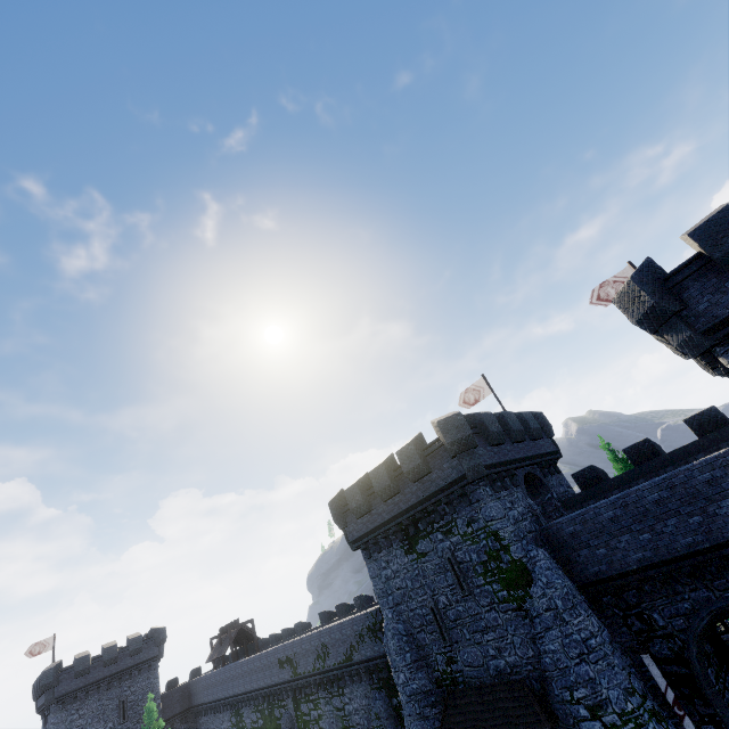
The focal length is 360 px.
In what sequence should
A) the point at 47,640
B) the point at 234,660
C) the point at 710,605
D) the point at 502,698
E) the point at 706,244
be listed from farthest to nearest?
1. the point at 47,640
2. the point at 234,660
3. the point at 502,698
4. the point at 710,605
5. the point at 706,244

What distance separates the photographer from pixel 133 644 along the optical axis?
1705 inches

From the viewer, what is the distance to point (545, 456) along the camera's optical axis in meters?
22.3

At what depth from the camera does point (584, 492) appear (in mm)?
19547

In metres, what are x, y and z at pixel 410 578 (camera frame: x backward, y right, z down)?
(-19.55, 2.47, 11.45)

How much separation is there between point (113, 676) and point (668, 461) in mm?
57799

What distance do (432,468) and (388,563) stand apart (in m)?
6.70

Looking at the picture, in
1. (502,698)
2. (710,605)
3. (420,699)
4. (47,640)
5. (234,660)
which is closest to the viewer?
(710,605)

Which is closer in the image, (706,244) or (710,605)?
(706,244)

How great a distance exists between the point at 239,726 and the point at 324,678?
60.9ft

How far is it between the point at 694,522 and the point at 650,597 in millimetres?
3766

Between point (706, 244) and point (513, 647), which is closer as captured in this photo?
point (706, 244)

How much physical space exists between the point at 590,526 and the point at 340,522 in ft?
44.8

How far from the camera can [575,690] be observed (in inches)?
523

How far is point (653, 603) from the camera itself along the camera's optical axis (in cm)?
1474

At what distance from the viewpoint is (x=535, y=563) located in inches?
615

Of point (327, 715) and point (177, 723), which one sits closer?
point (327, 715)

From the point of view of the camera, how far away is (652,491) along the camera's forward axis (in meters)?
14.7

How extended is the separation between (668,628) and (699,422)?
351 inches

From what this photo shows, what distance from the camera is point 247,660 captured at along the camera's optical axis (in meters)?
36.2

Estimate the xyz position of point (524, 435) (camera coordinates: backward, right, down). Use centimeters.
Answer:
(-2130, 935, 416)

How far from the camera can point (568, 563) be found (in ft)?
54.5

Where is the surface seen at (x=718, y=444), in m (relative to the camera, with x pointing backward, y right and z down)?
(-16.00, 15.52, 3.53)
